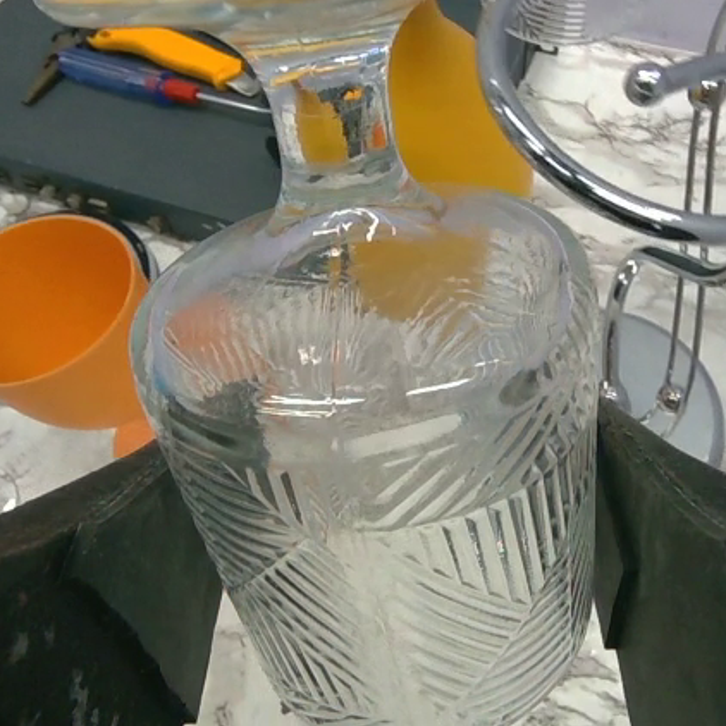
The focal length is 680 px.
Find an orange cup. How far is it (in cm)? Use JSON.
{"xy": [33, 312], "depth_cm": 32.0}
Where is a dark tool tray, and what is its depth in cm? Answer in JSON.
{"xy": [186, 172], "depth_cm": 47.0}
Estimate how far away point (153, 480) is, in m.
0.099
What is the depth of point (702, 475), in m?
0.096
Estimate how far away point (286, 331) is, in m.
0.082
